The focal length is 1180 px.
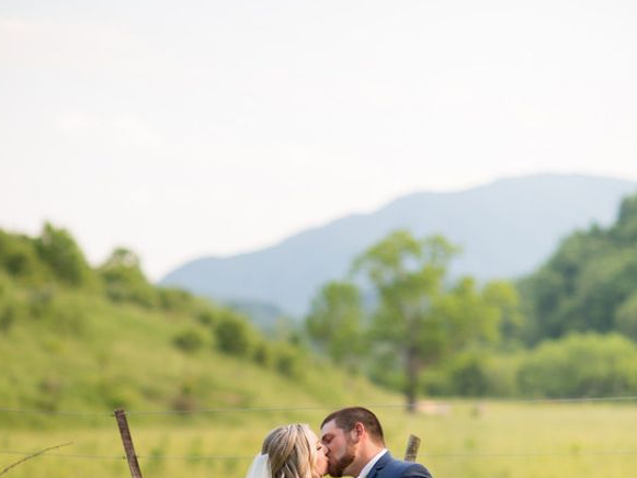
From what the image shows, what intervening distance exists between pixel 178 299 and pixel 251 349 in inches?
188

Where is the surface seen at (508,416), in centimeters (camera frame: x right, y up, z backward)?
(814, -760, -5064)

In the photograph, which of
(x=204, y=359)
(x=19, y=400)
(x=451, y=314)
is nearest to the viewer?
(x=19, y=400)

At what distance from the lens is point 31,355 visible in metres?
35.5

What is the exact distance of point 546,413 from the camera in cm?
5317

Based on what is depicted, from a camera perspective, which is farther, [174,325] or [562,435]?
[174,325]

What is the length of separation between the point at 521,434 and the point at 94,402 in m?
13.2

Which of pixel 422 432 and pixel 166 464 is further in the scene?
pixel 422 432

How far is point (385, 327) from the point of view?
188 ft

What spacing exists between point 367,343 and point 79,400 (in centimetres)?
2669

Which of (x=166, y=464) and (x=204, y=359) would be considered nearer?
(x=166, y=464)

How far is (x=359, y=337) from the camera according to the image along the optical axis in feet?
195

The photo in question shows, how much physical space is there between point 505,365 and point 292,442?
73089 millimetres

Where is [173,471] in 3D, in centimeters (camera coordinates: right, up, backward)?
(-272, -438, -2220)

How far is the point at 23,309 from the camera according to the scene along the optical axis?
37.0 metres

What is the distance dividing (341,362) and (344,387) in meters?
11.9

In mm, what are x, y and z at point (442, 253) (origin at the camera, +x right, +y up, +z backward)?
(6212, -743, -59133)

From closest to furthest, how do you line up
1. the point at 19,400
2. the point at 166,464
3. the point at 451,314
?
the point at 166,464 < the point at 19,400 < the point at 451,314

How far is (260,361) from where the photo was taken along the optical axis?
43.6 meters

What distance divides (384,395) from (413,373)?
119 inches

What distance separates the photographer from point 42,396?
108 ft

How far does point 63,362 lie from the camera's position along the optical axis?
35699mm

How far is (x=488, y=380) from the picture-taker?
75.2m
